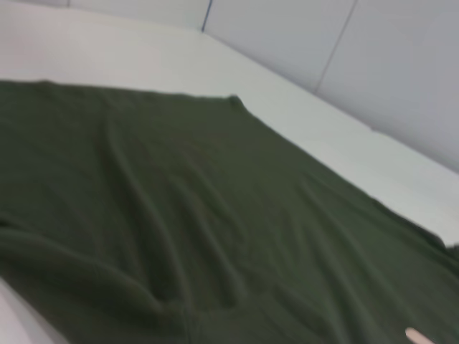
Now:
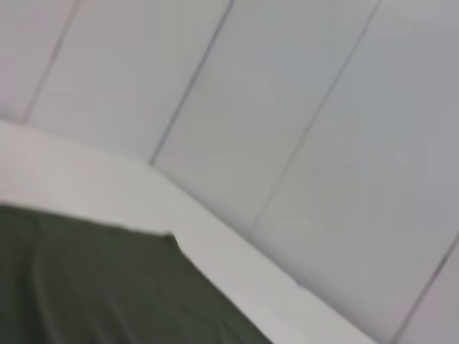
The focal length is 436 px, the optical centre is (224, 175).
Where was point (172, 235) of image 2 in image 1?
[237, 97]
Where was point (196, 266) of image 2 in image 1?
[265, 124]
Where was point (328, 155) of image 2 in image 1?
out of view
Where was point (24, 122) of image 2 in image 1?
[66, 2]
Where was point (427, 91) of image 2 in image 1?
out of view
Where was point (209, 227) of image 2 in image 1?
[273, 86]
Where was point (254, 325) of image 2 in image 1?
[333, 171]
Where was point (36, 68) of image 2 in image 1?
out of view
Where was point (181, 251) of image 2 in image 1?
[248, 111]
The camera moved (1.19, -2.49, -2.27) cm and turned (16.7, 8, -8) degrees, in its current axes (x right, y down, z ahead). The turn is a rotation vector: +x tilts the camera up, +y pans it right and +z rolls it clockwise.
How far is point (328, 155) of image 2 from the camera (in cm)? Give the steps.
Match in image 1: out of view, so can't triangulate
Estimated depth ≈ 102.2 cm
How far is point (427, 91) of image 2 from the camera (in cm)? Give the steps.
Match in image 1: out of view, so can't triangulate
Estimated depth ≈ 92.9 cm
